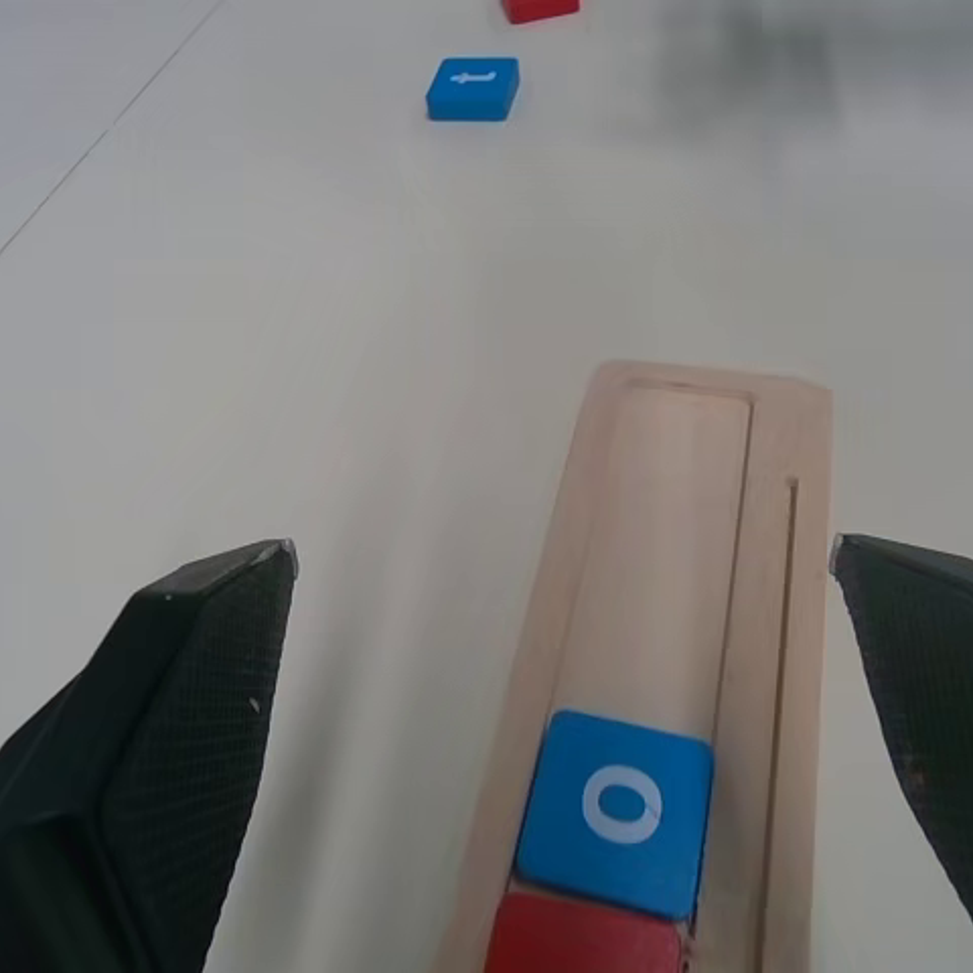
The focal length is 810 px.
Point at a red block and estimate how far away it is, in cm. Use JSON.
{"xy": [540, 933], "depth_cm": 12.4}
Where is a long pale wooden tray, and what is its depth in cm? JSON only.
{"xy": [676, 603], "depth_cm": 17.3}
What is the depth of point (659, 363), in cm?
21.9
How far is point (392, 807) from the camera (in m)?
0.158
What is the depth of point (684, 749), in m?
0.137
